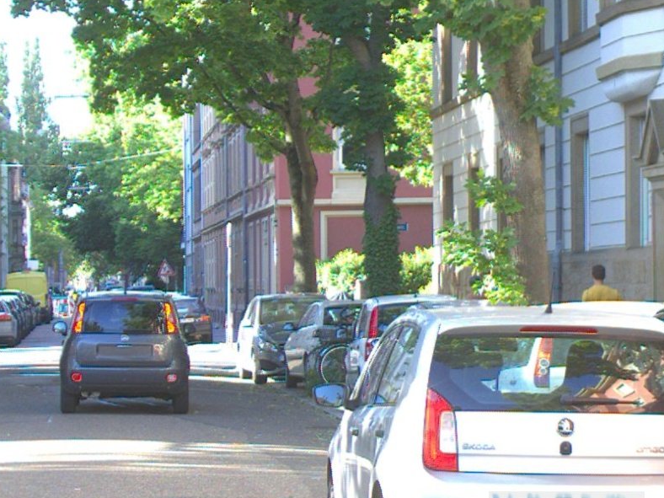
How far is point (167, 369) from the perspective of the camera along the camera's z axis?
35.2 m

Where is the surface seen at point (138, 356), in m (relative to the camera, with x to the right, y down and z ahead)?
(-2.35, 1.29, 35.00)

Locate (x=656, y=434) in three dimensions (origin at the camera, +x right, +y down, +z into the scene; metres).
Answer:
(1.48, 0.84, 13.16)

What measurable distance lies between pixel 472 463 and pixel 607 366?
972 millimetres

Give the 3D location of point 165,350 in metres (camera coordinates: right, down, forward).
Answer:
(-2.02, 1.24, 35.13)

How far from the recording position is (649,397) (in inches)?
523

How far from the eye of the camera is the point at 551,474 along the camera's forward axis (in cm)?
1312

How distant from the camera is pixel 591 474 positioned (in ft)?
43.0

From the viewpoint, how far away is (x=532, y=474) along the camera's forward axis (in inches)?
517

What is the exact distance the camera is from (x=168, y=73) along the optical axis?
55534 mm

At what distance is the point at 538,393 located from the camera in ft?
43.1

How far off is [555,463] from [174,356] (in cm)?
2230

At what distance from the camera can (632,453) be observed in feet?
43.1

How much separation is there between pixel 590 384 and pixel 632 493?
0.53 metres

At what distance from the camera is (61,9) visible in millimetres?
57751
